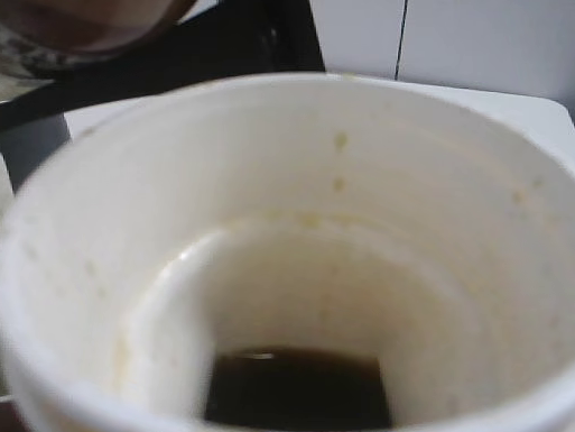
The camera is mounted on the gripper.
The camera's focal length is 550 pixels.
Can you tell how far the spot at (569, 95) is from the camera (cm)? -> 63 cm
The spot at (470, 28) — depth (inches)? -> 24 in
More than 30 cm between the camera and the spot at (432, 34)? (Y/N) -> Y
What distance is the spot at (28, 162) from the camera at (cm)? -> 39 cm
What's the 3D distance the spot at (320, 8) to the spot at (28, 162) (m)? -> 0.40 m
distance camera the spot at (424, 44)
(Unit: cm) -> 64 cm
